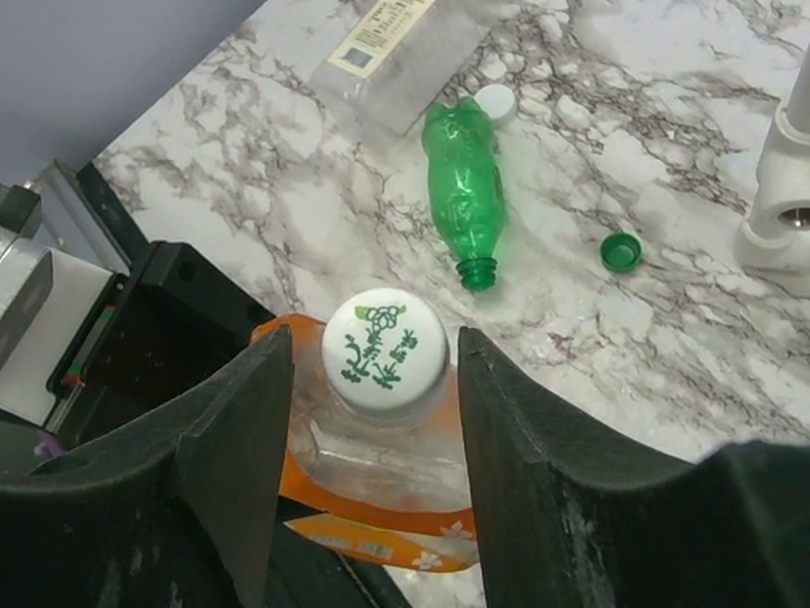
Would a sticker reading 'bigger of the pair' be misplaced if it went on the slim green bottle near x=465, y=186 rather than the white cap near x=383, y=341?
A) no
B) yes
A)
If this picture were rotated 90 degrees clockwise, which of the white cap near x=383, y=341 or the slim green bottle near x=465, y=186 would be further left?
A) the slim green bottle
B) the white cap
B)
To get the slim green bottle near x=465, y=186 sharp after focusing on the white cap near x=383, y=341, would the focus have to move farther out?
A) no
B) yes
B)
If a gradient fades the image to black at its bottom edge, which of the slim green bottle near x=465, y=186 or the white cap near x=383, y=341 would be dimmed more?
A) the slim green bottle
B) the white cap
B)
